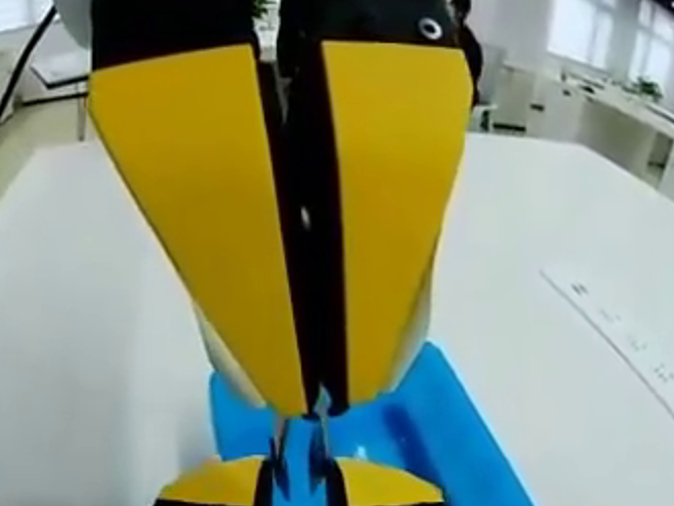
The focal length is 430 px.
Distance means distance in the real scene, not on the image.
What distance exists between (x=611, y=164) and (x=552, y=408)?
0.83m

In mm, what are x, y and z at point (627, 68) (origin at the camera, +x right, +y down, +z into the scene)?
(3978, -2494, 4511)

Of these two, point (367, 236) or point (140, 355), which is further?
point (140, 355)

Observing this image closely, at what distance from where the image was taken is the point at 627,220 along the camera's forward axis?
57.6 cm

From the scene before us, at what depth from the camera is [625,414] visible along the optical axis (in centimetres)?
25.5

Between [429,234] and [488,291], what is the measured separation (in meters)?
0.34

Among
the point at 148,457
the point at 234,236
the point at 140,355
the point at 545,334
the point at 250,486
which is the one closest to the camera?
the point at 234,236

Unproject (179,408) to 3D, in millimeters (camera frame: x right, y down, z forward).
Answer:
(-91, 91, 230)

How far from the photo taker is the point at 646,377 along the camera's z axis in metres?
0.29

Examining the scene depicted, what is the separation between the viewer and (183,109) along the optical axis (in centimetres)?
4.6

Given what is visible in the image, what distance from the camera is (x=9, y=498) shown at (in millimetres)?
151

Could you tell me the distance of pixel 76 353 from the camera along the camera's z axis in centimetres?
24.9

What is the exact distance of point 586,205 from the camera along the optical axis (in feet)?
1.95

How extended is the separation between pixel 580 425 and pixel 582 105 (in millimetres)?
2885

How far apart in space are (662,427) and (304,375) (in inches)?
13.44

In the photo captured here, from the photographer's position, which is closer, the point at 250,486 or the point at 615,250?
the point at 250,486

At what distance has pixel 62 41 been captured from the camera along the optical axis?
10.438 ft

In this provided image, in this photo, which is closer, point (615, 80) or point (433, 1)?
point (433, 1)

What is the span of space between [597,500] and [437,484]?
10.9 centimetres

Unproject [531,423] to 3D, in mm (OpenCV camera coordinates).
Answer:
(130, 110, 249)

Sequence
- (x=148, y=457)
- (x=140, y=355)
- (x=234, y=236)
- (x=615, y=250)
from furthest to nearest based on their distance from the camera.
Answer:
(x=615, y=250) > (x=140, y=355) > (x=148, y=457) > (x=234, y=236)

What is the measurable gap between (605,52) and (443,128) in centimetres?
596.3

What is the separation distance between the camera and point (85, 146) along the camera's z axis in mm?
573
